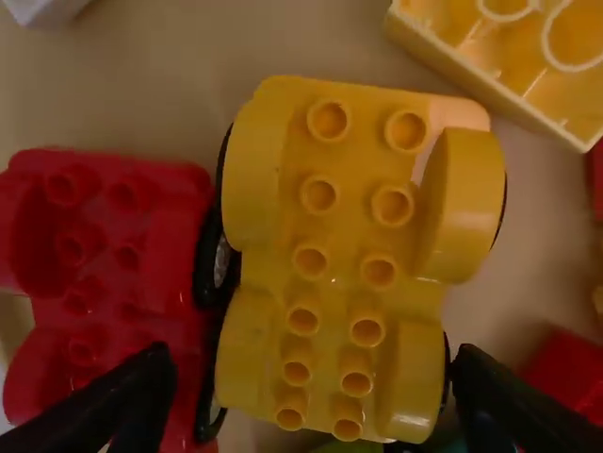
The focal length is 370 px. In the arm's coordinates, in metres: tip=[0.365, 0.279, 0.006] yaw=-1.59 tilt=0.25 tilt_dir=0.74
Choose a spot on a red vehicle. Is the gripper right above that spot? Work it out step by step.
Red vehicle: pixel (114, 245)
Where the gripper would land: (311, 363)
Offset right in the image ≈ -0.048 m
Offset up in the image ≈ 0.031 m
Image right, in the arm's axes = (cos(yaw), sin(yaw)) = (cos(-1.59), sin(-1.59)) = (-0.019, -1.000)
Image up, in the arm's axes = (-sin(yaw), cos(yaw)) = (1.000, -0.019)
Move = offset right × image right + offset up × image up = -0.048 × (-0.019, -1.000) + 0.031 × (1.000, -0.019) = (0.032, 0.047) m
Target = tip + move = (0.365, 0.279) + (0.032, 0.047) = (0.397, 0.326) m
Length of the move = √(0.032² + 0.047²) = 0.057 m
Lined up (within 0.02 m)? 0.057 ≥ 0.02, so no
